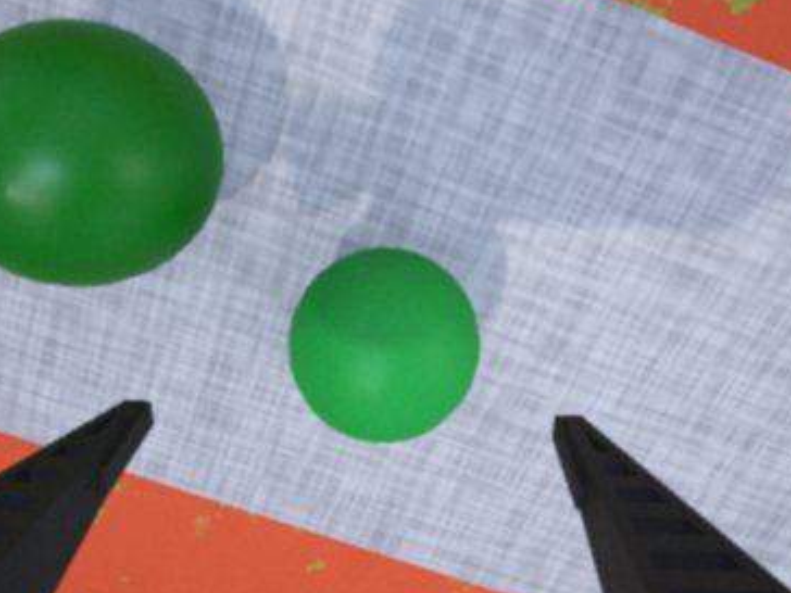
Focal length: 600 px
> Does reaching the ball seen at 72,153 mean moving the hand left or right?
left
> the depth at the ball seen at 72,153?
12.2 cm
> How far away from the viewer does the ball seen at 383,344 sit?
14.5 cm
